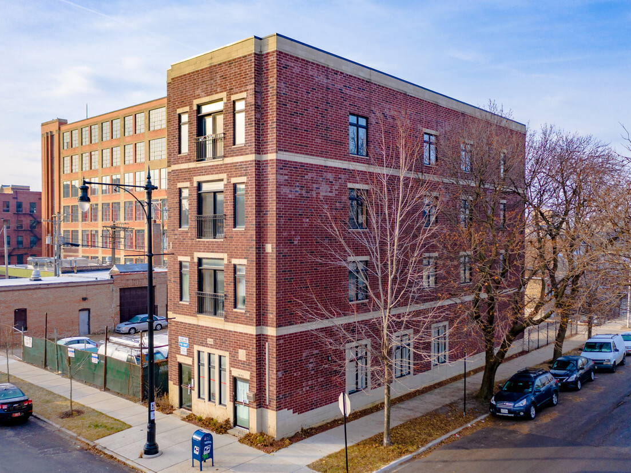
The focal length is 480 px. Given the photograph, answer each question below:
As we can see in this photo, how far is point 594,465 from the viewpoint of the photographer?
14.6 meters

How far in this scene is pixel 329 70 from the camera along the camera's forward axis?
18931 millimetres

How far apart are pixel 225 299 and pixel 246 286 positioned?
127cm

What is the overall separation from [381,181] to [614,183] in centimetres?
881

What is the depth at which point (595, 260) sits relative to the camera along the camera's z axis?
1430cm

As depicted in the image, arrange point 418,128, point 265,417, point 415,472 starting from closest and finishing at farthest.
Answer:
1. point 415,472
2. point 265,417
3. point 418,128

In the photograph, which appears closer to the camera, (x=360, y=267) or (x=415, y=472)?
(x=415, y=472)

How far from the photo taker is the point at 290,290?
17485mm

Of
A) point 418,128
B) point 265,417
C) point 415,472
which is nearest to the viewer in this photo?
point 415,472

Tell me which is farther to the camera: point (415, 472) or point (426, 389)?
point (426, 389)

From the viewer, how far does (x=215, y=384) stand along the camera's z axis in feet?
61.4

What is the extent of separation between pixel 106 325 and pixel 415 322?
88.4ft

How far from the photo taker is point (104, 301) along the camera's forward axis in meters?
38.9

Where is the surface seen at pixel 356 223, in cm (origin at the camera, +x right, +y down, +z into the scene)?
(173, -55, 2009)

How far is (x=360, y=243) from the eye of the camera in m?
20.3

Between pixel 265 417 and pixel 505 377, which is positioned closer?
pixel 265 417

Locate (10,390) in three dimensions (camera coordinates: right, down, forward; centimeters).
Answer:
(-1228, 620, 1948)

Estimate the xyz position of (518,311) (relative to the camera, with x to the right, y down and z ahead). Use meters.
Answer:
(8.43, 3.11, 19.75)

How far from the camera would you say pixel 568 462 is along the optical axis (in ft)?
48.9

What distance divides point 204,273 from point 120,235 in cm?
4728

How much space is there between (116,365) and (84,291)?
16.8 meters

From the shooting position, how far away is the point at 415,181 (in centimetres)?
2196

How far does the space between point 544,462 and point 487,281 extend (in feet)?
23.4
